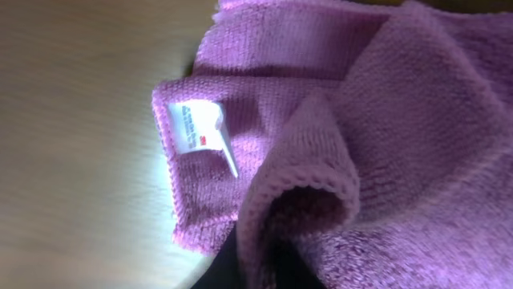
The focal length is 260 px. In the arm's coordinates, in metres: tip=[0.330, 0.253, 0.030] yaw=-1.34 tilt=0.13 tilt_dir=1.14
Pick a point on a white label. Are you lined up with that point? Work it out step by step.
White label: pixel (200, 132)
Where the gripper would land: (262, 182)
Error right in the picture ≈ -0.024 m
Error up in the picture ≈ 0.032 m
Picture right, in the arm's axes = (cos(yaw), sin(yaw)) = (cos(-1.34), sin(-1.34)) = (0.229, -0.973)
Picture up, in the arm's axes = (-sin(yaw), cos(yaw)) = (0.973, 0.229)
Move = error right × picture right + error up × picture up = -0.024 × (0.229, -0.973) + 0.032 × (0.973, 0.229) = (0.026, 0.031) m
Target = tip + move = (0.330, 0.253) + (0.026, 0.031) = (0.356, 0.284) m
Distance to move = √(0.026² + 0.031²) = 0.040 m
Lined up (within 0.02 m)? 0.040 ≥ 0.02, so no
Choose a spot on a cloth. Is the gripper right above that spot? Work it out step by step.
Cloth: pixel (362, 89)
Where the gripper would land: (262, 182)
Error right in the picture ≈ 0.040 m
Error up in the picture ≈ 0.050 m
Picture right, in the arm's axes = (cos(yaw), sin(yaw)) = (cos(-1.34), sin(-1.34)) = (0.229, -0.973)
Picture up, in the arm's axes = (-sin(yaw), cos(yaw)) = (0.973, 0.229)
Move = error right × picture right + error up × picture up = 0.040 × (0.229, -0.973) + 0.050 × (0.973, 0.229) = (0.058, -0.027) m
Target = tip + move = (0.330, 0.253) + (0.058, -0.027) = (0.388, 0.226) m
Distance to move = √(0.058² + (-0.027)²) = 0.064 m
Lined up (within 0.02 m)? 0.064 ≥ 0.02, so no
